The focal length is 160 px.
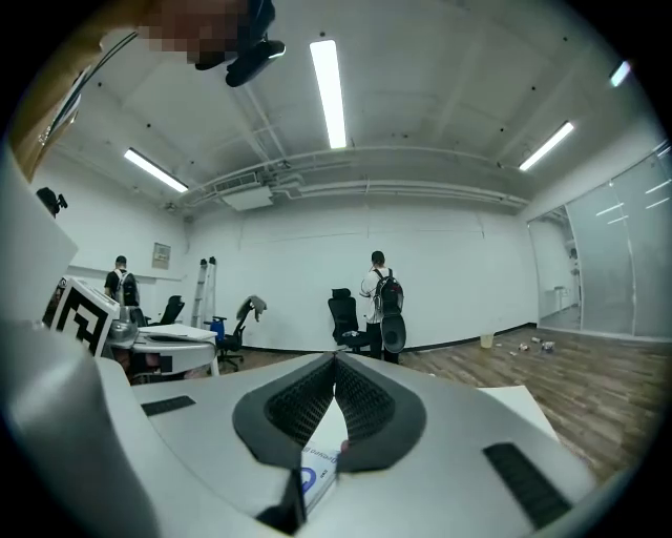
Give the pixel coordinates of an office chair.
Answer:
(342,315)

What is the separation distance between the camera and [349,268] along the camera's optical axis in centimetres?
260.9

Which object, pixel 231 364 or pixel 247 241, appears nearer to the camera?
pixel 231 364

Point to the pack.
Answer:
(320, 456)

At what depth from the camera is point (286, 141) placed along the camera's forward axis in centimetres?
207.0

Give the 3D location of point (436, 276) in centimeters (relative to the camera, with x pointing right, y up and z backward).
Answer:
(171.6, -6.6, -246.4)

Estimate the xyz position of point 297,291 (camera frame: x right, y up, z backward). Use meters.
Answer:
(-0.661, -0.315, -2.623)

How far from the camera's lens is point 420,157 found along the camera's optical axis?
2.181m

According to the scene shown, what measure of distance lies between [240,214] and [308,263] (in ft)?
6.114

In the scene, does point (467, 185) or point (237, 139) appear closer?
point (237, 139)

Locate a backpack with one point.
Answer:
[380,299]

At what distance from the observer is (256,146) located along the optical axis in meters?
1.787

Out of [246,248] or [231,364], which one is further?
[246,248]

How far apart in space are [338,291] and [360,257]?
676 mm

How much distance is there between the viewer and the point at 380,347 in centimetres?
185.1

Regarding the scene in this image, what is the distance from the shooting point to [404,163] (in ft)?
7.965

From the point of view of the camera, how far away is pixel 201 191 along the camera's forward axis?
241.6 centimetres

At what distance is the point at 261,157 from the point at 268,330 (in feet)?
9.424

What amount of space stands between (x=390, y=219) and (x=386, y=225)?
0.142 meters

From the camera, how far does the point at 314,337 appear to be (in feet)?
8.222
